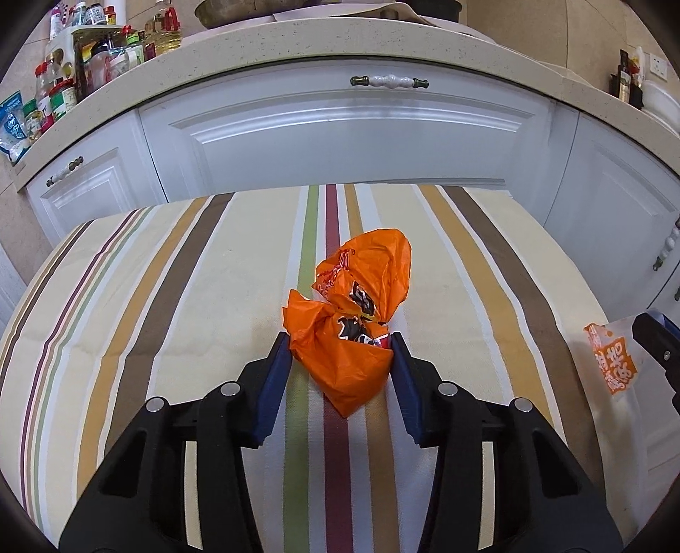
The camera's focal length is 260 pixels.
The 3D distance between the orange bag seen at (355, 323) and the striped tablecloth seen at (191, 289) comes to 0.147 m.
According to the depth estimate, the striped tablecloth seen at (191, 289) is 0.186 m from the camera.
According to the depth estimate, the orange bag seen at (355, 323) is 0.112 m from the camera.
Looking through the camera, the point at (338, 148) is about 0.383 m away.
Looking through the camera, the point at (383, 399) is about 0.125 m away.
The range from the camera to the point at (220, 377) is 0.135 m.
